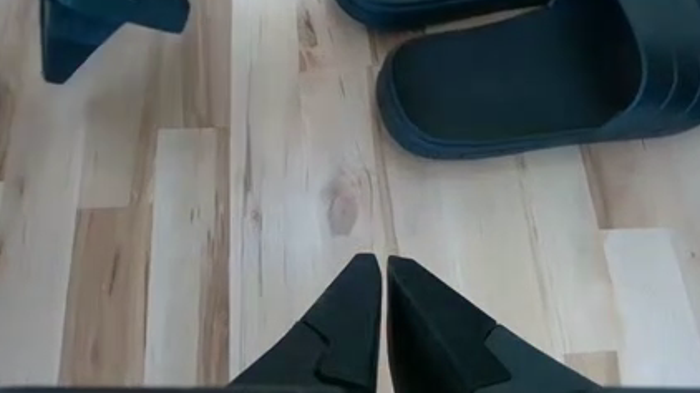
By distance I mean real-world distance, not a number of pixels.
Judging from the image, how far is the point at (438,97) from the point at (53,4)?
approx. 215 mm
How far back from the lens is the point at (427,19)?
approx. 358 mm
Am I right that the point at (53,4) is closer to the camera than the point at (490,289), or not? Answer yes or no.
yes
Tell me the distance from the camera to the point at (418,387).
approx. 80 mm
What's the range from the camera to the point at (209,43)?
approx. 361 mm
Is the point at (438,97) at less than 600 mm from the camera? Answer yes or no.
yes
